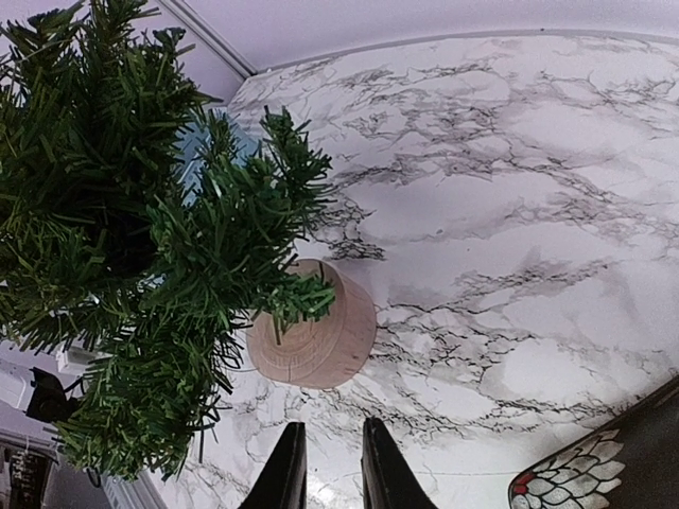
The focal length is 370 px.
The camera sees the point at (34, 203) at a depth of 4.1 inches.
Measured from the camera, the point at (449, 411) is 9.4 inches away.
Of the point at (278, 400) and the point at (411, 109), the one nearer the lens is the point at (278, 400).
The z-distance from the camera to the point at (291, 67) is 25.6 inches.
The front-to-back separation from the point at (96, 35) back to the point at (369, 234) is 9.1 inches.
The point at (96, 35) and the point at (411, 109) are 13.7 inches apart.
